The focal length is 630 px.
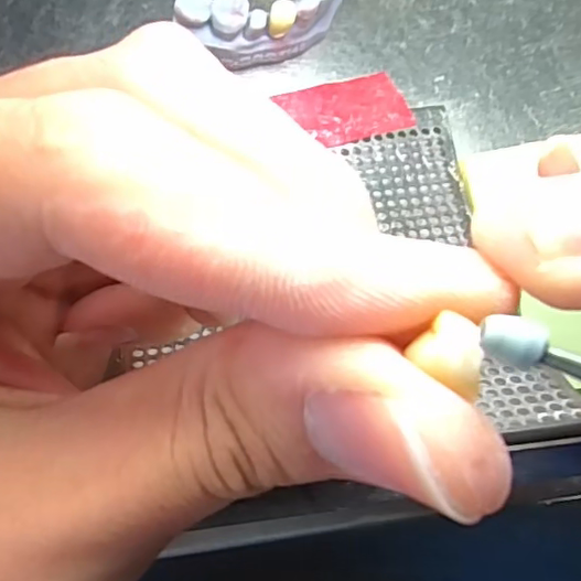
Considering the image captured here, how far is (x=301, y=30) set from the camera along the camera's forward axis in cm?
18.4

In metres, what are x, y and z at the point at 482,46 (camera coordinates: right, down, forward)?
(0.057, -0.074, 0.203)

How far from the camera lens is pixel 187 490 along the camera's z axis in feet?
0.240

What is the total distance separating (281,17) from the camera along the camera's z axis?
0.578ft

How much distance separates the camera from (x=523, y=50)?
0.204 meters

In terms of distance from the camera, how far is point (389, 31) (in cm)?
20.0

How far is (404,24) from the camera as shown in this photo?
0.659 feet

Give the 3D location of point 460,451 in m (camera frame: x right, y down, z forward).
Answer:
(0.015, 0.015, 0.057)

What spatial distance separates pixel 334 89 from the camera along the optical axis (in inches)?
7.56

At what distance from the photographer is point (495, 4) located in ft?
0.675

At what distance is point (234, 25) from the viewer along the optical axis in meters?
0.174

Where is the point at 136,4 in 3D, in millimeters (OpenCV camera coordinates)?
(-48, -86, 191)
